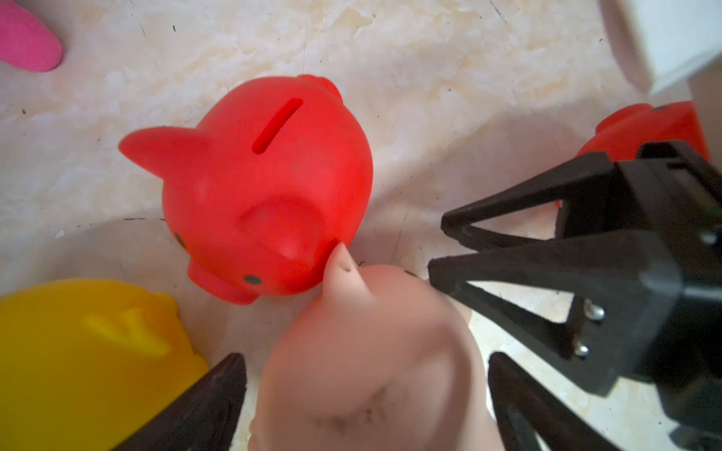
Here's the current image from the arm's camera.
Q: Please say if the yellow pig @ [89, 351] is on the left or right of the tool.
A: left
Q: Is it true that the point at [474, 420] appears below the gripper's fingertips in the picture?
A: yes
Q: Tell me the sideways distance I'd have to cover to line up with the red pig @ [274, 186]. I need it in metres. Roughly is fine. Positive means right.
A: -0.04
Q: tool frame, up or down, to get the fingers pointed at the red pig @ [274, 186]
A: up
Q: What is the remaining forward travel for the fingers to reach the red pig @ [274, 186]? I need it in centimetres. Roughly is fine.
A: 4
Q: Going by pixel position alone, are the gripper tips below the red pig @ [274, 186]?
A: yes
